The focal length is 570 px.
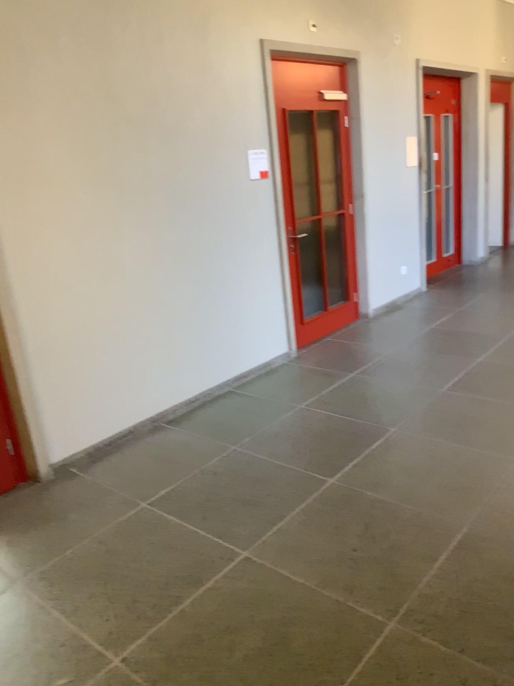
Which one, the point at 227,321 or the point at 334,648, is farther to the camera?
the point at 227,321

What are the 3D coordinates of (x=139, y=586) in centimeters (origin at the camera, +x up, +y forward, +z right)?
(-101, 228, -47)

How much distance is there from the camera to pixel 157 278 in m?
3.71

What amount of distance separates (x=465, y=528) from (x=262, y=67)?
11.4ft

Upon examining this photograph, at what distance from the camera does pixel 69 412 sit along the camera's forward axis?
10.9 ft

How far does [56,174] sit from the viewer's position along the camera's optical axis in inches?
121

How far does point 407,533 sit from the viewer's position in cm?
243

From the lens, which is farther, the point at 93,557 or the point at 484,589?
the point at 93,557

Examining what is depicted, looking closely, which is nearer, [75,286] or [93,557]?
[93,557]

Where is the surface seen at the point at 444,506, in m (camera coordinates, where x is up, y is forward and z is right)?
(-0.78, 2.59, 0.86)

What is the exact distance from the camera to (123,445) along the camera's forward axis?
140 inches

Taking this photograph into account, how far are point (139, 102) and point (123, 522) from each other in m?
2.42

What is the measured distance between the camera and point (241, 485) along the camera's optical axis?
9.71 ft

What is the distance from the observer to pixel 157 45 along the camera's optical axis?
3.50 metres

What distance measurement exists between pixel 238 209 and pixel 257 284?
60cm

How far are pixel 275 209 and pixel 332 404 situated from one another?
170cm

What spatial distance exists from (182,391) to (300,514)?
1590 mm

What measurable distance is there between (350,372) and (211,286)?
124cm

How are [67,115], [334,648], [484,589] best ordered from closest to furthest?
[334,648] < [484,589] < [67,115]

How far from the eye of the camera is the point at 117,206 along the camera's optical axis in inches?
134

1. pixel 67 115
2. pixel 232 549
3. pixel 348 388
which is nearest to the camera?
pixel 232 549

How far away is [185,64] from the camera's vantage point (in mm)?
3676

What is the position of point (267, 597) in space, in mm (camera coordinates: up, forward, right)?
(-995, 2154, 45)
